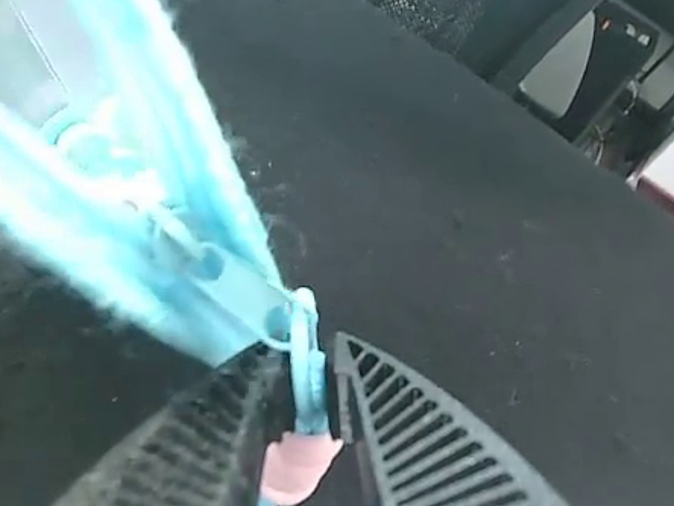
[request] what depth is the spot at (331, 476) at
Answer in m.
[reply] Approx. 0.255 m
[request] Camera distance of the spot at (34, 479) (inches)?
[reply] Approx. 8.9 in
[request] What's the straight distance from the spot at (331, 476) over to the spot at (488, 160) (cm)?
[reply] Approx. 21.0 cm
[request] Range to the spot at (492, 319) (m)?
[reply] Approx. 0.323 m
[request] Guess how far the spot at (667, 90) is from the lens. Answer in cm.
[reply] Approx. 131.1 cm
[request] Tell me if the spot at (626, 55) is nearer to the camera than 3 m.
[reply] Yes
